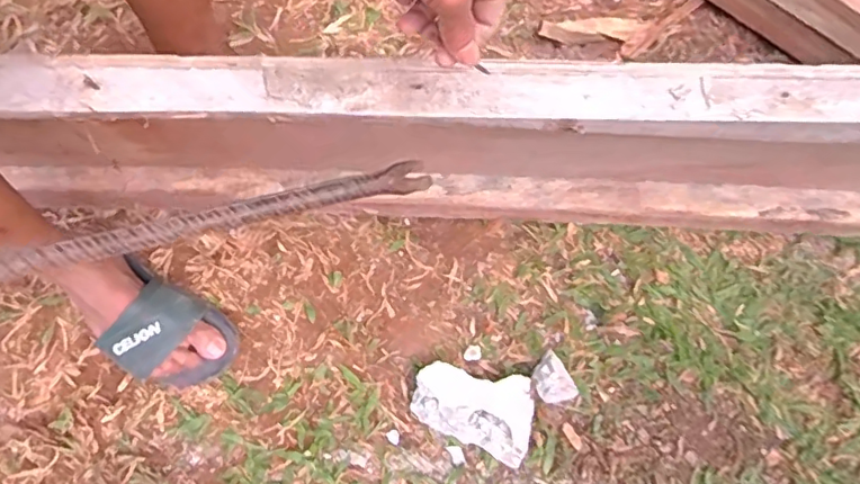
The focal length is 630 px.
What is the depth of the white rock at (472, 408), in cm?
74.4
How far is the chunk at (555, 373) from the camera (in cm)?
77.3
